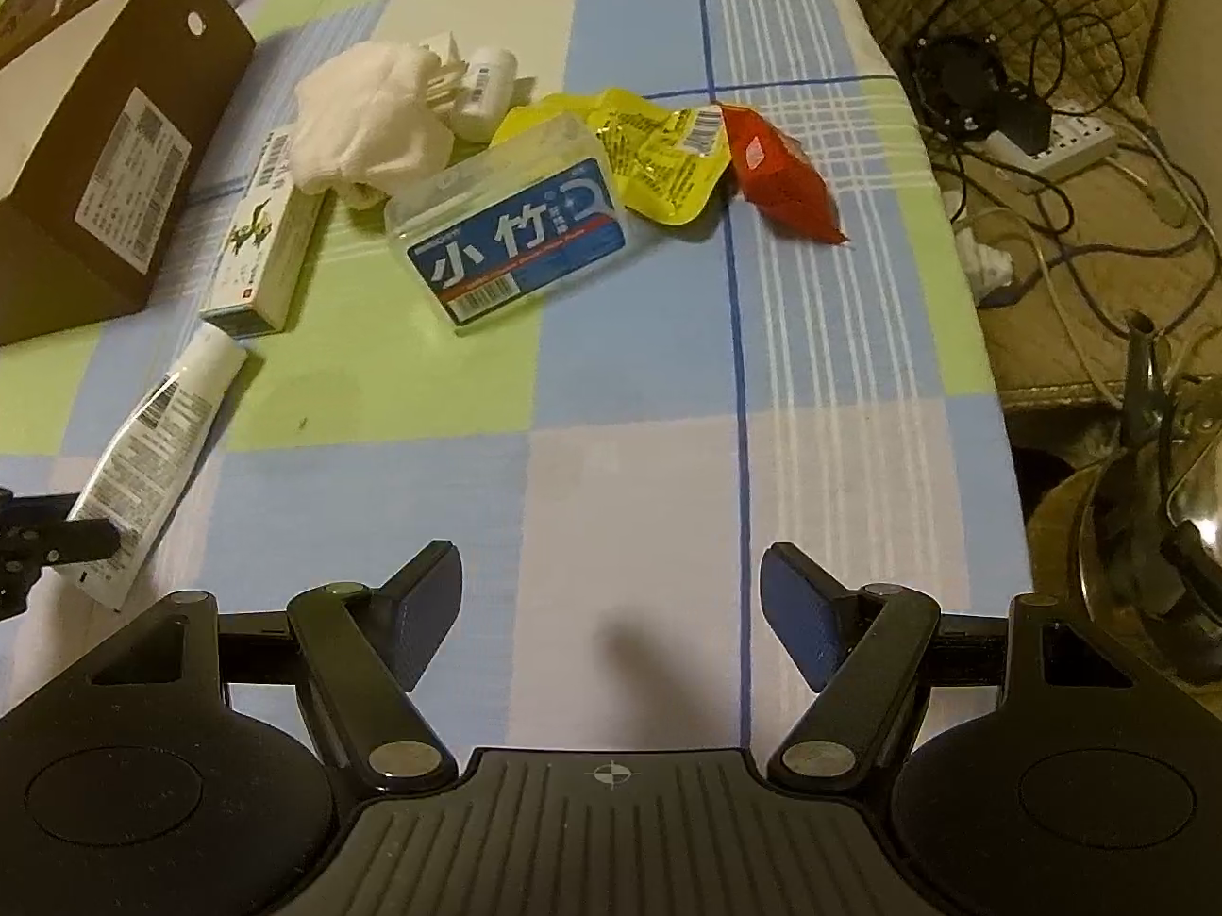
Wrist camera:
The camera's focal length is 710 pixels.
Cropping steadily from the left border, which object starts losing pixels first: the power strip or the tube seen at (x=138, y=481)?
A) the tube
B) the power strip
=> A) the tube
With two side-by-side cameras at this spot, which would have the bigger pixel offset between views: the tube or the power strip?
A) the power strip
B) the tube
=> B) the tube
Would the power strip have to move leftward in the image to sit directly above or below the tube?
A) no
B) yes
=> B) yes
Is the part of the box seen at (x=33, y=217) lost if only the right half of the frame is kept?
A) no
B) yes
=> B) yes
